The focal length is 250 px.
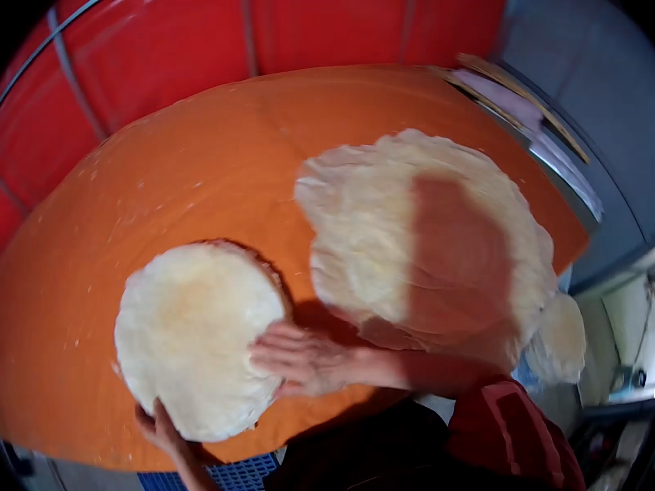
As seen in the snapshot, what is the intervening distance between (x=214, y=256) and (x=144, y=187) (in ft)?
1.40

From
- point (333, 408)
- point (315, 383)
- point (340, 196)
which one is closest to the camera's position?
point (315, 383)

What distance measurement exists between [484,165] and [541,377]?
0.92 meters

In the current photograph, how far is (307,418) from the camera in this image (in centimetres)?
33.7

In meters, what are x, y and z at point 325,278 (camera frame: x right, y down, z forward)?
(-0.004, 0.062, 0.465)

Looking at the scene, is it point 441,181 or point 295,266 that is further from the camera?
point 441,181

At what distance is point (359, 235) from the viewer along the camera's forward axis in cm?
51.3

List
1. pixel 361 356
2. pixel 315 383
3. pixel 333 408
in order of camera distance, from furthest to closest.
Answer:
pixel 333 408 > pixel 361 356 > pixel 315 383

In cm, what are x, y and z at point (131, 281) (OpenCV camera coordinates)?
(-42.2, 6.7, 41.4)

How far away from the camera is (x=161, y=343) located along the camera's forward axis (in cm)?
35.9

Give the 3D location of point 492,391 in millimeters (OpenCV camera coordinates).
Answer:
(187, 162, 203)

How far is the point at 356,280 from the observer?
0.46m

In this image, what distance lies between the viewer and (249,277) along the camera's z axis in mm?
424

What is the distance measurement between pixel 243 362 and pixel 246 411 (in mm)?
80

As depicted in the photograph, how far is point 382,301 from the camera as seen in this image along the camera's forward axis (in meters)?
0.44

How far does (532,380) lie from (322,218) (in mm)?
1169

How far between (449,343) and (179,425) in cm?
50.8

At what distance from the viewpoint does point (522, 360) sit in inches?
30.67

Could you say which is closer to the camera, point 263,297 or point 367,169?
point 263,297

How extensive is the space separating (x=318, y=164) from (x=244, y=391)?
53.3 centimetres

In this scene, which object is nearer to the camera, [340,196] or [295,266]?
[295,266]

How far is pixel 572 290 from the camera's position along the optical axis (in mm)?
1772

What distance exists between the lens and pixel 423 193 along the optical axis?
1.893 feet
